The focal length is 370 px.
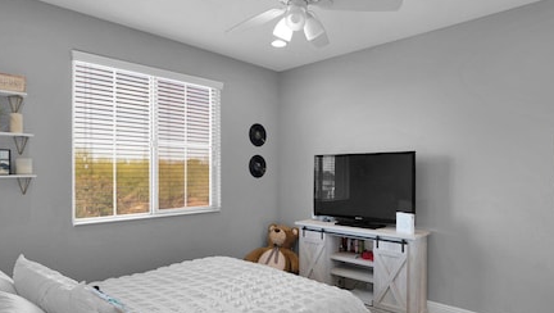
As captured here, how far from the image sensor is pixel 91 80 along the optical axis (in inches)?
133

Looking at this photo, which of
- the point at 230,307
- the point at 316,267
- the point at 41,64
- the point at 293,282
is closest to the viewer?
the point at 230,307

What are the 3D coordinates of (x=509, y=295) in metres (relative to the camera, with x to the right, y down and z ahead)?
(1.98, 1.18, 2.97)

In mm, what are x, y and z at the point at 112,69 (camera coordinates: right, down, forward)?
(-1517, -795, 3497)

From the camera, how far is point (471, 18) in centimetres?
322

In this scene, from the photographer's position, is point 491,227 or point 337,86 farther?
point 337,86

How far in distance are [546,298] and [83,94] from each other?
424cm

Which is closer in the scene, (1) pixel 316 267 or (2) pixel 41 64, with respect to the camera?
(2) pixel 41 64

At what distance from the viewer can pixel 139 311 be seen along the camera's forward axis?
2094 millimetres

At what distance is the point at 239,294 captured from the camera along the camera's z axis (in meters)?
2.36

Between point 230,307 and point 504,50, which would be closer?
point 230,307

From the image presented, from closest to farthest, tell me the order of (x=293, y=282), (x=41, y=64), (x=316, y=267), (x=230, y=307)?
(x=230, y=307) < (x=293, y=282) < (x=41, y=64) < (x=316, y=267)

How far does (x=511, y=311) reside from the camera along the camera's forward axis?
296 centimetres

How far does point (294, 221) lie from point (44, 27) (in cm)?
324

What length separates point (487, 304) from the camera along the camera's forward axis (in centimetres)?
309

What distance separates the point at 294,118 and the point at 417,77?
1.67 meters

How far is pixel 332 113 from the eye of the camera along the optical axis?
14.3 feet

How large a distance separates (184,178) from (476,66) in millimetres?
3094

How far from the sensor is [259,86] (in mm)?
4744

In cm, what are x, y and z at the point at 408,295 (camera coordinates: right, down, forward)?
(119, 126, 320)

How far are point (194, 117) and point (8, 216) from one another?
1.92 metres

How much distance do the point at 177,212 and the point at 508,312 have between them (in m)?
3.23

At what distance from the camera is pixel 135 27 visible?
3568 millimetres
